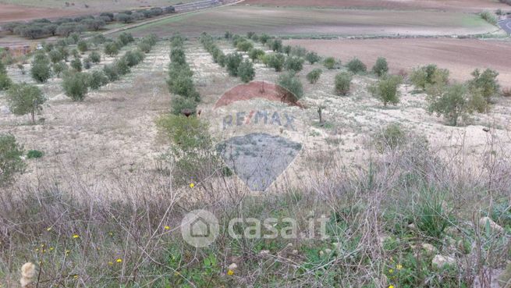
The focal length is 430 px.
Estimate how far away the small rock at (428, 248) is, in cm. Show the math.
Edges: (421, 244), (436, 250)
Actual size ≈ 16.5 cm
Apparent size = √((436 - 421)² + (250 - 244)²) = 16 px
Depth = focal length × actual size / apparent size = 430 × 16.5 / 16 = 443.4 cm
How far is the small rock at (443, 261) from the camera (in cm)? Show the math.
Edges: (431, 261), (455, 261)
Actual size ≈ 22.6 cm
Apparent size = 455 - 431 = 24 px
Depth = focal length × actual size / apparent size = 430 × 22.6 / 24 = 404.9 cm
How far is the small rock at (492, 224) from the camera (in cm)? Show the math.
Edges: (479, 220), (503, 229)
Actual size ≈ 27.2 cm
Apparent size = √((503 - 479)² + (229 - 220)²) = 26 px
Depth = focal length × actual size / apparent size = 430 × 27.2 / 26 = 449.8 cm
